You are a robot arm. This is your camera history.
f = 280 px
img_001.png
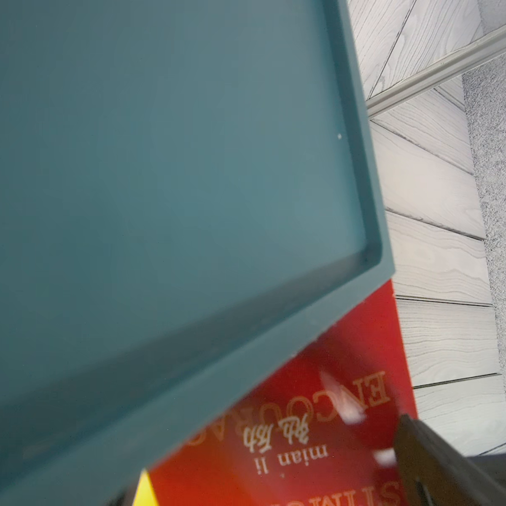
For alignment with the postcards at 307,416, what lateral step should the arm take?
Right: 16 mm
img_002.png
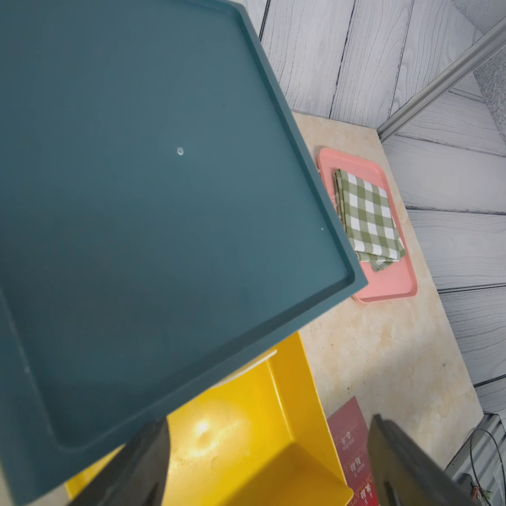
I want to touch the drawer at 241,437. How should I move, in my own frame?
Left: 19 mm / down: 188 mm / forward: 120 mm
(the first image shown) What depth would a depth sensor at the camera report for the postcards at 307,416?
~97 mm
